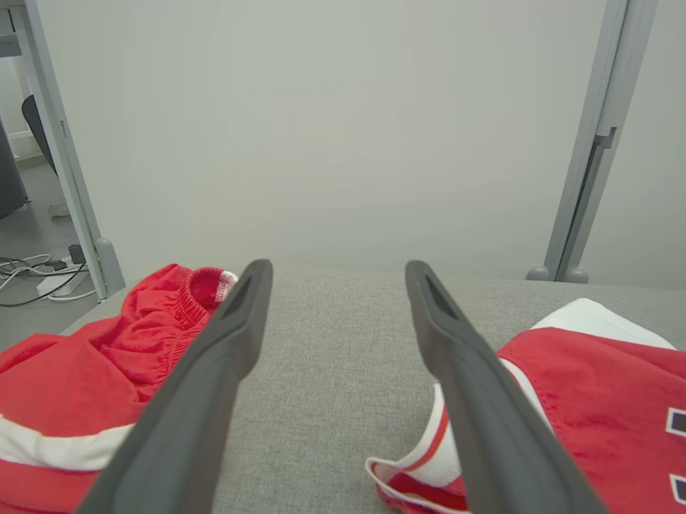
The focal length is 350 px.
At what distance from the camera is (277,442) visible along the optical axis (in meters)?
0.219

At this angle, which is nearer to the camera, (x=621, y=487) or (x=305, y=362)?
(x=621, y=487)

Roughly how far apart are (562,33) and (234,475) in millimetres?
679

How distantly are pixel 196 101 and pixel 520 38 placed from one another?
0.563 meters

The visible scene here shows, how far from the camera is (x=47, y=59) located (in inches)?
25.97

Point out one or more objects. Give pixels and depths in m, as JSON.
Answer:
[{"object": "collar", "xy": [420, 456], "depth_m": 0.161}]

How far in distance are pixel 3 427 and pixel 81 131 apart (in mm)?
711

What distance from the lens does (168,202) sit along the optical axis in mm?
755

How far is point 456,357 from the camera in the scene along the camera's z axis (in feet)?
0.244

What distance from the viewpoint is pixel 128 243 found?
0.827 metres

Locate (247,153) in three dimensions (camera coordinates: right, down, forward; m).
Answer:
(-0.183, -0.200, 0.674)

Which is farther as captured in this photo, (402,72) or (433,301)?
(402,72)

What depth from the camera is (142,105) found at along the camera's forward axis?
2.187ft

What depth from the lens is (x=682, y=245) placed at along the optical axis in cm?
60.7

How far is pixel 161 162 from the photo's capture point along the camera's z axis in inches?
28.17

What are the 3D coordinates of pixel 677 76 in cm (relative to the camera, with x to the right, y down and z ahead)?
(51.4, -27.8, 49.7)

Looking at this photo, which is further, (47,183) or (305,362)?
(47,183)

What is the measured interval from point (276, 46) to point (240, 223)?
0.345 m
